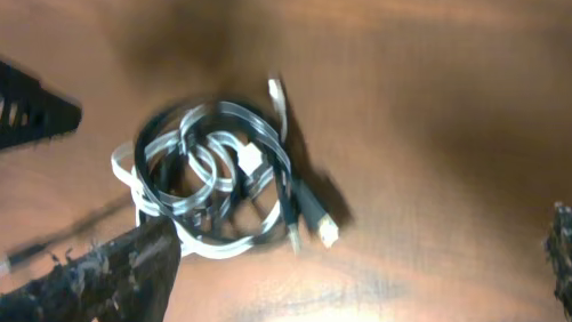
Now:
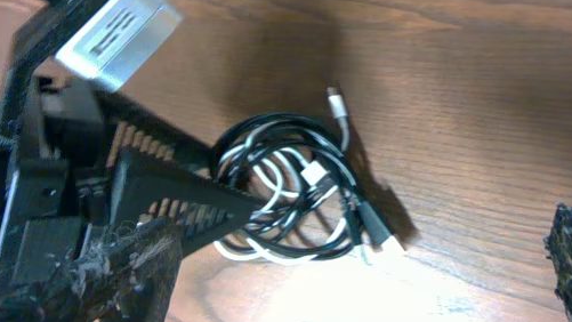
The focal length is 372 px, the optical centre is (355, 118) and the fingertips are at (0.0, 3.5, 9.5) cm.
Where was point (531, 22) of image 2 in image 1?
[460, 17]
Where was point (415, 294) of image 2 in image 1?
[350, 281]
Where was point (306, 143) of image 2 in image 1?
[243, 129]
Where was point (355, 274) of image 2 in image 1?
[289, 265]
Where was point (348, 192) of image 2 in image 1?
[285, 180]
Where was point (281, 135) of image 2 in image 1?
[216, 121]
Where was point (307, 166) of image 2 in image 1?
[243, 149]
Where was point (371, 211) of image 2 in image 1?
[308, 197]
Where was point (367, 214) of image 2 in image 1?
[303, 200]
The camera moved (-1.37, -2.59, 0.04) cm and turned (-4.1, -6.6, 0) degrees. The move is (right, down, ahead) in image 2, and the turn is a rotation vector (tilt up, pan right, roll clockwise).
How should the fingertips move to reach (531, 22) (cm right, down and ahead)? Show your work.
Same point in image 1: (460, 17)
Lens distortion: small
Corrected for the turn = (460, 17) rotated by (4.1, 6.6, 0) degrees = (511, -17)
Parallax in y = -17 - 22 = -39 px
Pixels from centre = -17 - 118 = -135 px
Depth = (focal length * move down - pixels from centre * move ahead) / parallax = (372 * (-2.59) - (-135) * 0.04) / (-39) = (-963.48 - (-5.4)) / (-39) = -958.08 / (-39) = 24.6 cm
Right of the camera ~ 11.8 cm
Down from the camera ~ -6.4 cm
Offset = (right, down, depth) - fingertips = (11.8, -6.4, 24.6) - (0.0, 3.5, 9.5) = (11.8, -9.9, 15.1) cm
Would closing now pinch that exact spot? no
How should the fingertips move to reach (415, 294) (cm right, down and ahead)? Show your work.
Same point in image 1: (350, 281)
Lens distortion: small
Corrected for the turn = (350, 281) rotated by (4.1, 6.6, 0) degrees = (393, 251)
Parallax in y = 251 - 294 = -43 px
Pixels from centre = 251 - 118 = 133 px
Depth = (focal length * move down - pixels from centre * move ahead) / parallax = (372 * (-2.59) - 133 * 0.04) / (-43) = (-963.48 - 5.32) / (-43) = -968.8 / (-43) = 22.5 cm
Right of the camera = (x - centre x) * depth / focal length = (415 - 355) * 22.5 / 372 = 3.6 cm
Down from the camera = (y - centre y) * depth / focal length = (294 - 118) * 22.5 / 372 = 10.6 cm
Offset = (right, down, depth) - fingertips = (3.6, 10.6, 22.5) - (0.0, 3.5, 9.5) = (3.6, 7.1, 13.0) cm
Would closing now pinch that exact spot? no
